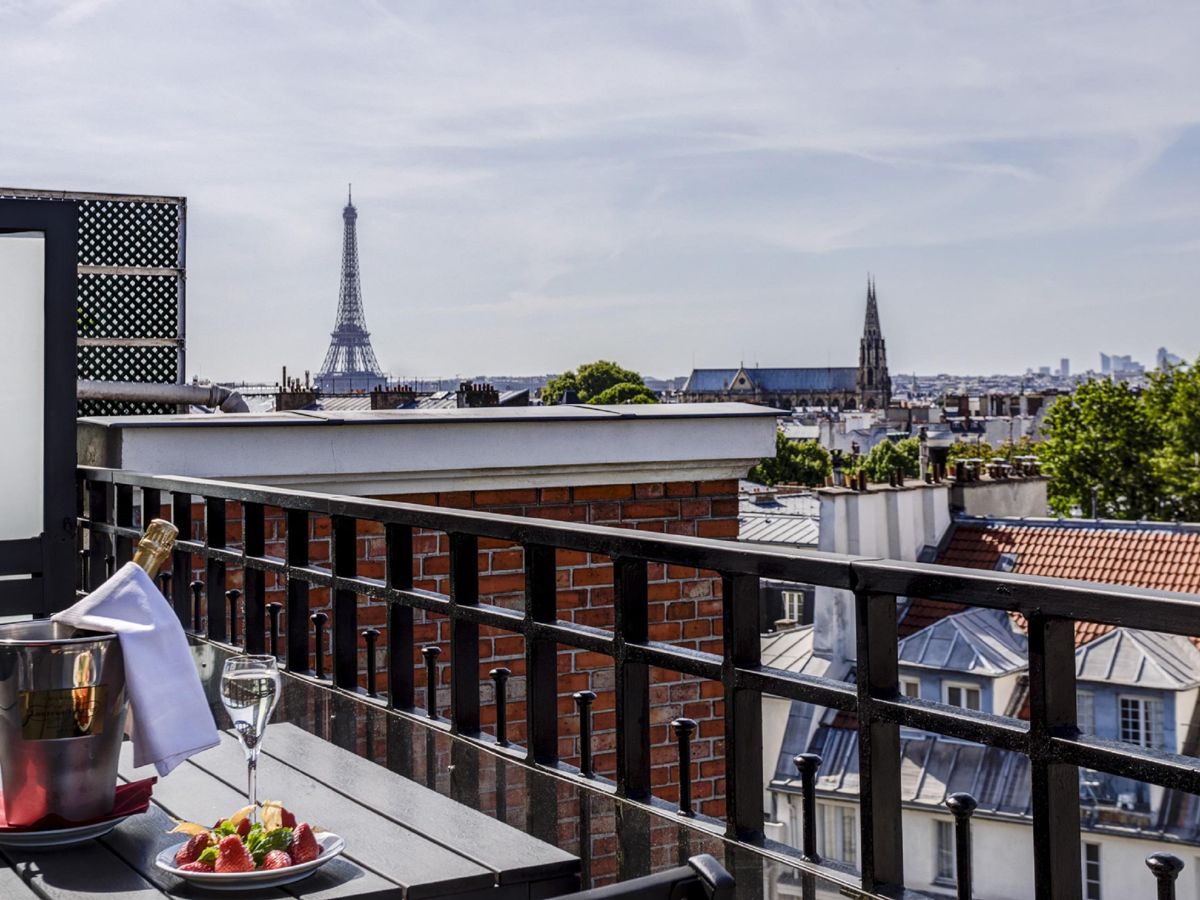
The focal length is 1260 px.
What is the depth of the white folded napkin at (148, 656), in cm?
151.9
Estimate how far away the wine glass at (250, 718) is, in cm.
154.6
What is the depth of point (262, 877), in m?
1.337
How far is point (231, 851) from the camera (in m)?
1.349
